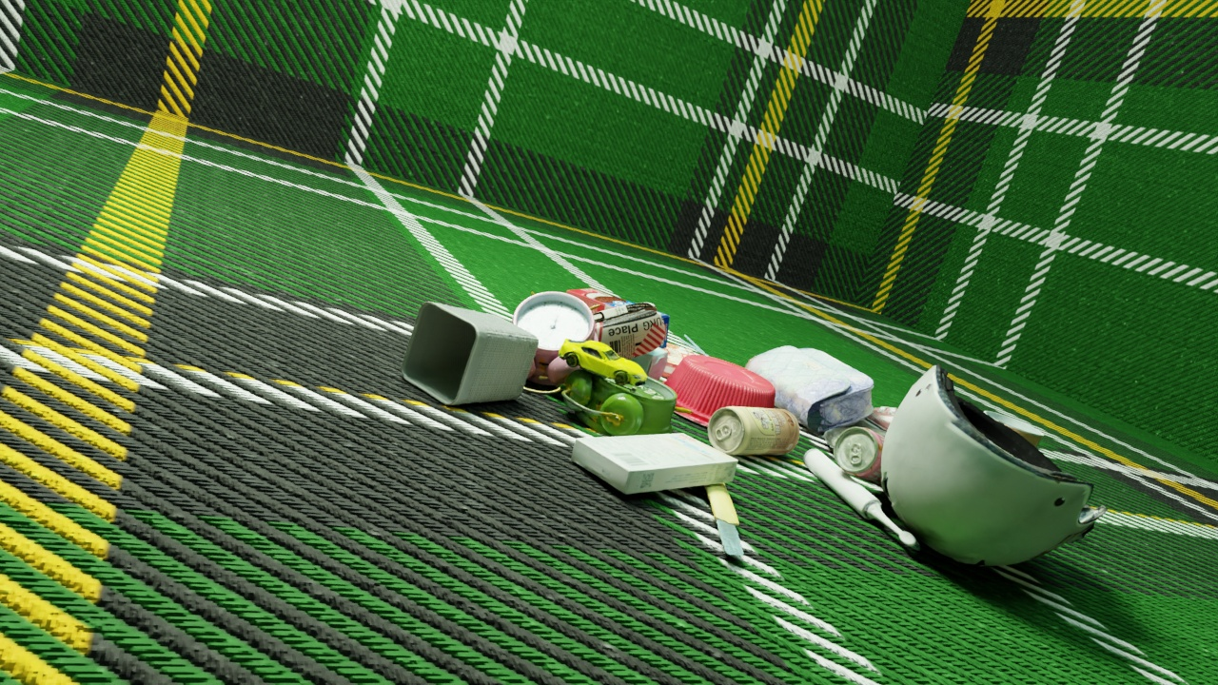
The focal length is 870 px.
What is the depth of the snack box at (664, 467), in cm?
87.6
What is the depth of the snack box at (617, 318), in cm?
142.9
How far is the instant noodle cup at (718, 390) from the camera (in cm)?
120.6
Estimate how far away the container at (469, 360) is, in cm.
95.2
